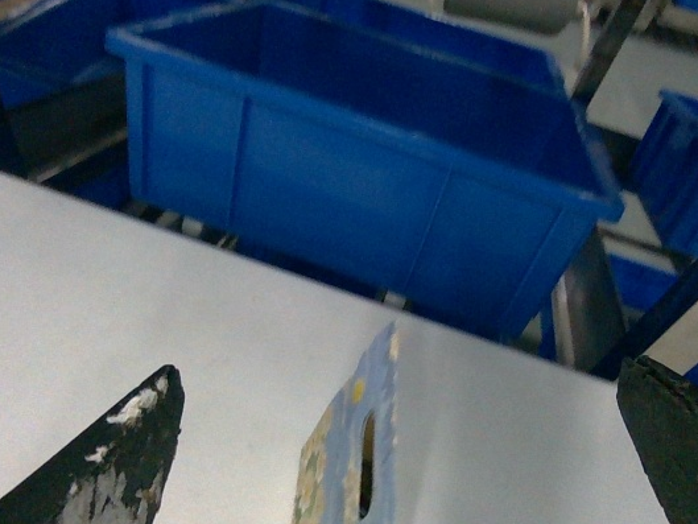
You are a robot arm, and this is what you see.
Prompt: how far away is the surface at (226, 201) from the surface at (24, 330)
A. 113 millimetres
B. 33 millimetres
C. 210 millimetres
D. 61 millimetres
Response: C.

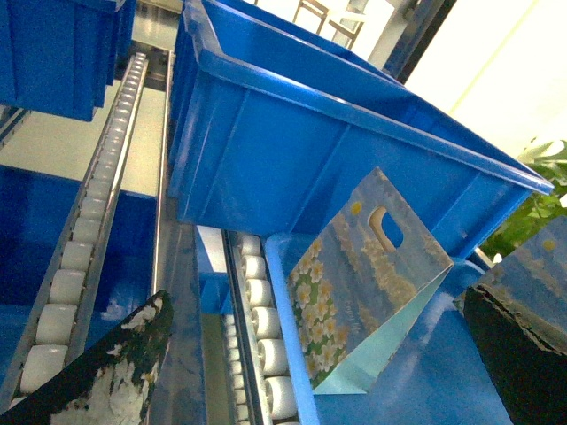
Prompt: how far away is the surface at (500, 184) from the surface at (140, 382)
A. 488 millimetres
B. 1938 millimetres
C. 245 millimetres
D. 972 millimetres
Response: A.

